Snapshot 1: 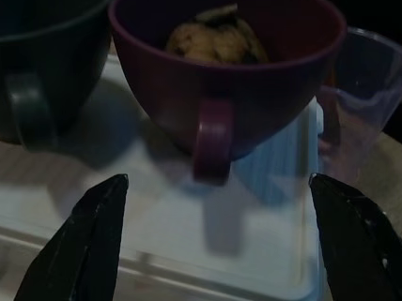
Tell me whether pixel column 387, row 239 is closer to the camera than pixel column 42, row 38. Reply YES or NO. YES
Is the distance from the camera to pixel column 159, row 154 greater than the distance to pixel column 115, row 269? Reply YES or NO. YES
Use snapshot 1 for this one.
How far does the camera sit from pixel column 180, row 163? ~7.7 inches
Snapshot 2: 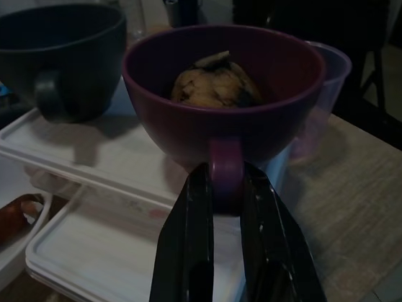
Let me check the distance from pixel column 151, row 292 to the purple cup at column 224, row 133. ~2.2 inches
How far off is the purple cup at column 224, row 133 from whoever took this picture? ~4.1 inches
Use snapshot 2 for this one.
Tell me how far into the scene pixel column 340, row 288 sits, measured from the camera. ~8.3 inches
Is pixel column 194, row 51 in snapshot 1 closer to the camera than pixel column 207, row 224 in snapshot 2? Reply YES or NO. NO
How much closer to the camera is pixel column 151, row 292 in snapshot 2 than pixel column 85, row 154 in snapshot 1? 5.0 inches
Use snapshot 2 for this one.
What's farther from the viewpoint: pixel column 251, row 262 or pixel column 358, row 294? pixel column 358, row 294
